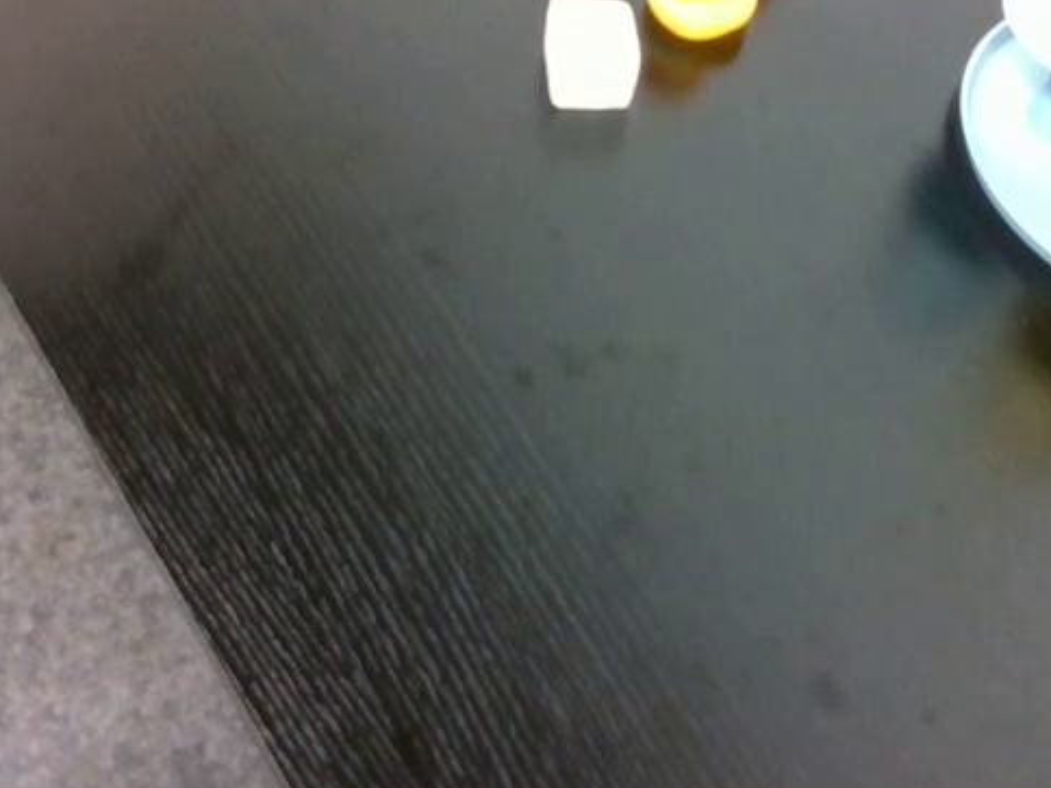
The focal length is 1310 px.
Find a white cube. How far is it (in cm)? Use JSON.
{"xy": [589, 29], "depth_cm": 56.0}
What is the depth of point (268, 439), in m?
0.45
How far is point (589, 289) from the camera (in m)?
0.51
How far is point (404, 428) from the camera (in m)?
0.46
